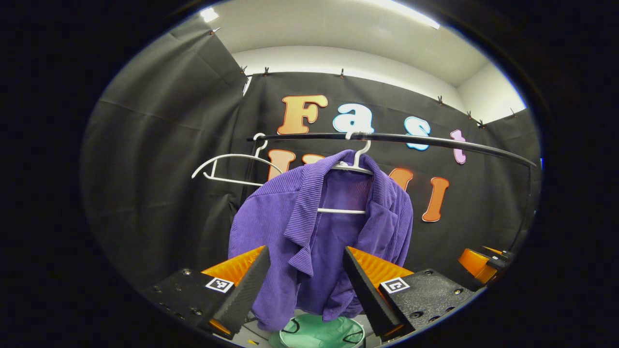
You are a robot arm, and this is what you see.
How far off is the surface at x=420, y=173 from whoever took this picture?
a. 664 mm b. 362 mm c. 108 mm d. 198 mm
a

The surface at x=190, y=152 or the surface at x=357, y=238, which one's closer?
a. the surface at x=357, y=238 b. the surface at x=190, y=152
a

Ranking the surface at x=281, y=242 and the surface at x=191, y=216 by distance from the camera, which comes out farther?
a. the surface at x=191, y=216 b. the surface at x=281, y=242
a

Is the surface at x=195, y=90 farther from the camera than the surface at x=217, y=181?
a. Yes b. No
b

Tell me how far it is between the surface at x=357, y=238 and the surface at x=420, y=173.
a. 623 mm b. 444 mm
a

